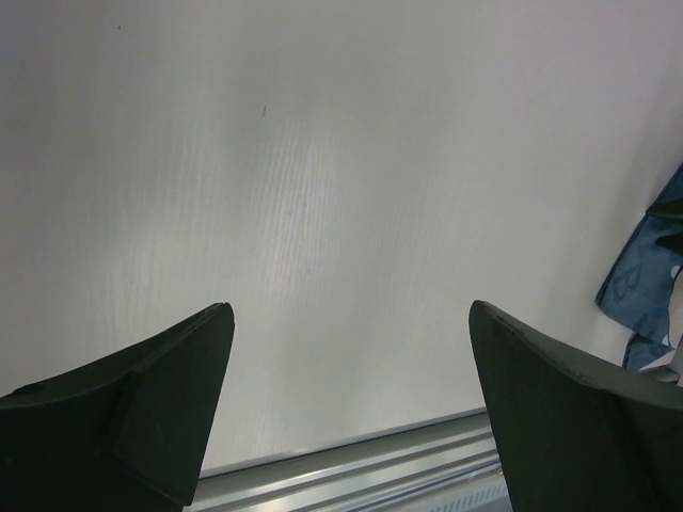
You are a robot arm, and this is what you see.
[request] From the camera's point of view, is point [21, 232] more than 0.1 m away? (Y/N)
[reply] Y
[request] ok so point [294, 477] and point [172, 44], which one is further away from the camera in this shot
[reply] Point [294, 477]
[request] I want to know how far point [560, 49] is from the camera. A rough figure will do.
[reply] About 0.36 m
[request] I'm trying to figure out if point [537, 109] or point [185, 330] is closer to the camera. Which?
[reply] Point [185, 330]
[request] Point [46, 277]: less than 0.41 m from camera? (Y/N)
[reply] Y
